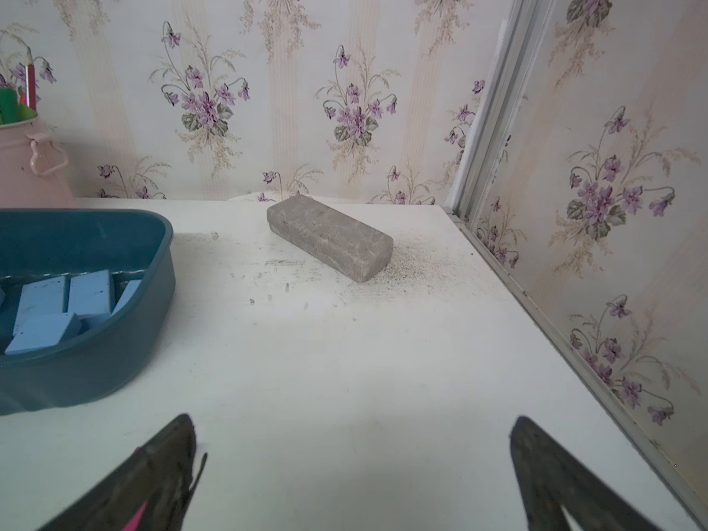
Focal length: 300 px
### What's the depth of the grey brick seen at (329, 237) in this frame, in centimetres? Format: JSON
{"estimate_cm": 35.2}

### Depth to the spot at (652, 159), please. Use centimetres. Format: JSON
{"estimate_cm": 28.5}

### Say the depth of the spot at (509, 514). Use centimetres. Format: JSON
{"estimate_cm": 18.7}

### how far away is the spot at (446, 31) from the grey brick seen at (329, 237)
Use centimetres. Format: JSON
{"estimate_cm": 36.3}

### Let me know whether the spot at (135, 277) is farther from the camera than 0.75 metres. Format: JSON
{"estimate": false}

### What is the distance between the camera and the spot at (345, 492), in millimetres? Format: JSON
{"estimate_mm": 185}

